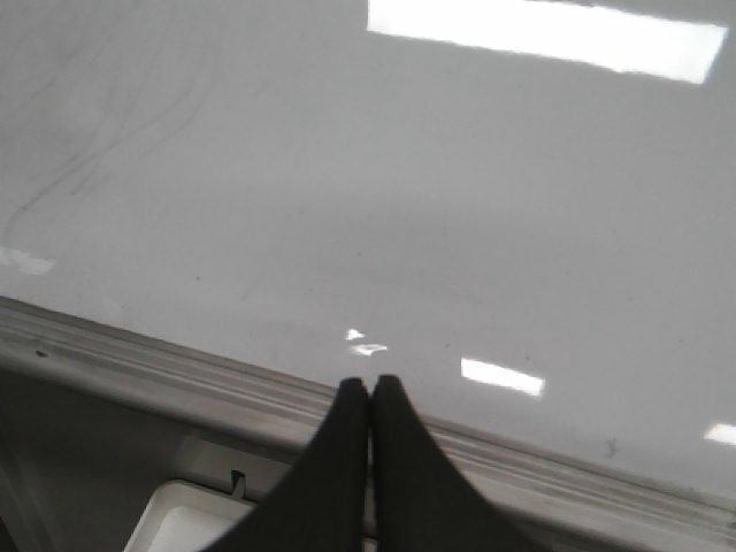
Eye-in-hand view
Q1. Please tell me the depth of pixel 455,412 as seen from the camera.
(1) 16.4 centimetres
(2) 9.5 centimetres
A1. 1

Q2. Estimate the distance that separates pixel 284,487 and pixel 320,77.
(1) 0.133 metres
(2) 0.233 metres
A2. 1

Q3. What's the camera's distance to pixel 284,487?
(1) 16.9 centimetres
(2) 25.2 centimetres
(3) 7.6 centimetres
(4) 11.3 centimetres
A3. 3

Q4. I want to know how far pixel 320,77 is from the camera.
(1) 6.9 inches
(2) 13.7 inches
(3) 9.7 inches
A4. 1

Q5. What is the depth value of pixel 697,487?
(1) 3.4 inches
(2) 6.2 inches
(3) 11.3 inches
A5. 2

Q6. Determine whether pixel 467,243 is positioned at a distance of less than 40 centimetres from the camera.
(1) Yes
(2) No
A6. 1

